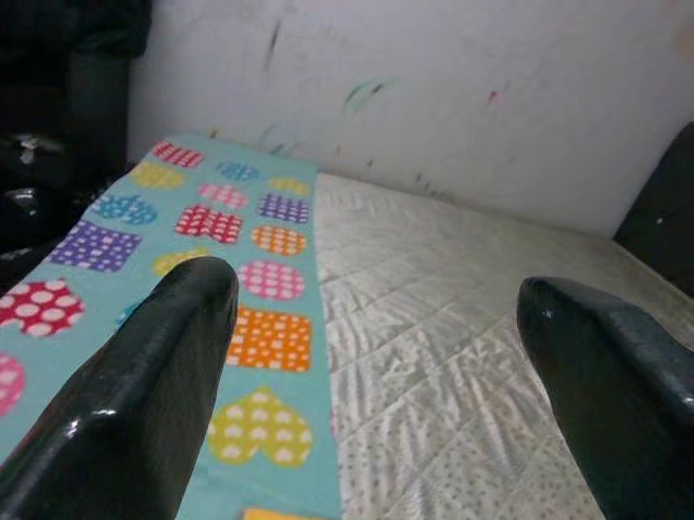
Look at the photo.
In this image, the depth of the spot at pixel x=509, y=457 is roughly 620 millimeters.
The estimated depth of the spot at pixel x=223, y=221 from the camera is 981 millimeters.
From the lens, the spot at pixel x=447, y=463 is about 585 millimeters away.
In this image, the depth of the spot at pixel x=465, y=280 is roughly 1082 millimeters.
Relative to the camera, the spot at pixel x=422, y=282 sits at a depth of 1009 millimeters.
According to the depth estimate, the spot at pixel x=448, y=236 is 1304 millimeters from the camera.
